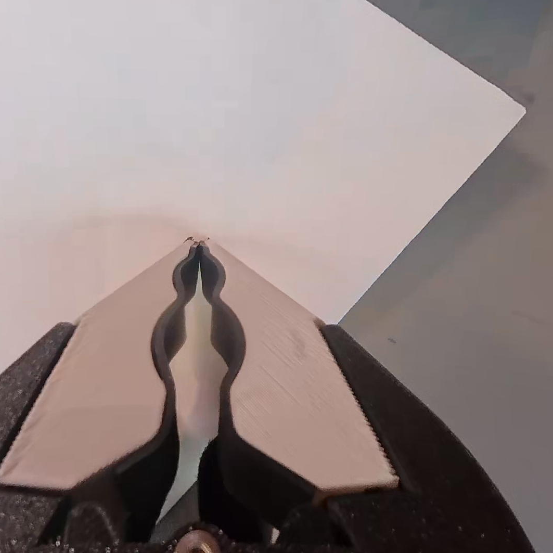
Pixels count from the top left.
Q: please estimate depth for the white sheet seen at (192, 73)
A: 16.9 centimeters
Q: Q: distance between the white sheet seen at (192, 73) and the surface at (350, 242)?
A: 9.3 centimeters
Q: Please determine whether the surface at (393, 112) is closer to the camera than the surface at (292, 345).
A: no
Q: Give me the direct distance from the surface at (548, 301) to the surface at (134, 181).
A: 15.2 centimeters
